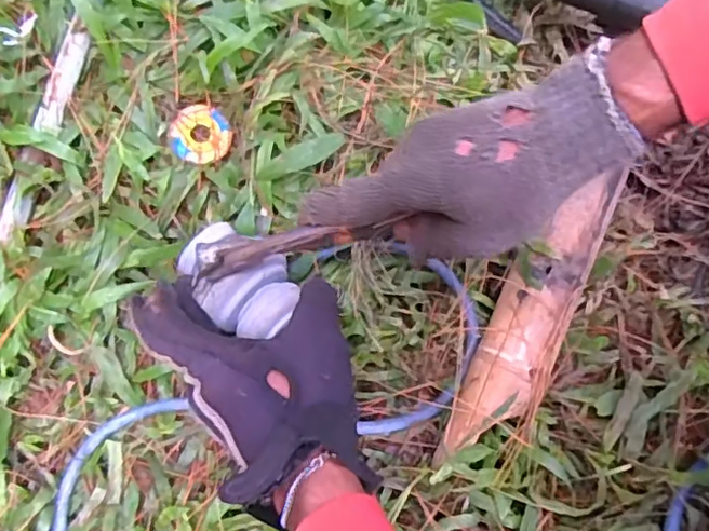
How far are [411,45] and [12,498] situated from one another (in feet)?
1.514

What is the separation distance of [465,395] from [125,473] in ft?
0.855

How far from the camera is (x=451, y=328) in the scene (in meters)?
0.494

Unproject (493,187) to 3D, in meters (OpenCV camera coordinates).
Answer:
(0.074, -0.042, 0.347)

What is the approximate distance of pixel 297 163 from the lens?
497 mm

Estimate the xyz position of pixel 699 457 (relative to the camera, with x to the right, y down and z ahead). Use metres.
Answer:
(0.267, 0.148, 0.502)

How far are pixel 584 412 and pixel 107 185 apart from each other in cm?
40.7

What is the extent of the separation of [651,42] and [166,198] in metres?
0.351

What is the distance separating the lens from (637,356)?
506mm

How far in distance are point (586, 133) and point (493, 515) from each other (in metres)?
0.284

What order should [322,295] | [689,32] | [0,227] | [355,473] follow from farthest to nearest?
[0,227] > [322,295] > [355,473] > [689,32]

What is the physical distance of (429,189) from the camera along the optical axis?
0.355 meters

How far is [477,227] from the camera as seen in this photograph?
0.360 meters

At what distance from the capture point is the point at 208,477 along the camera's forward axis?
0.489 metres

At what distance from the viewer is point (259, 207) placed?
1.687ft

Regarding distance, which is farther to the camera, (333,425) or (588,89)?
(333,425)

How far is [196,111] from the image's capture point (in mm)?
534

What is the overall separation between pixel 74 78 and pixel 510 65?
366mm

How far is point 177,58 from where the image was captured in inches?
21.04

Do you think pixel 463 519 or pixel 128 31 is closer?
pixel 463 519

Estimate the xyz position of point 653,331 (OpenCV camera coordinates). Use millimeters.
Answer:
(239, 53, 521)

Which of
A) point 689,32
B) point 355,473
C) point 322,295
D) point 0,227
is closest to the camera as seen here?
point 689,32

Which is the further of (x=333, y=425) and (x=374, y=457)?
(x=374, y=457)
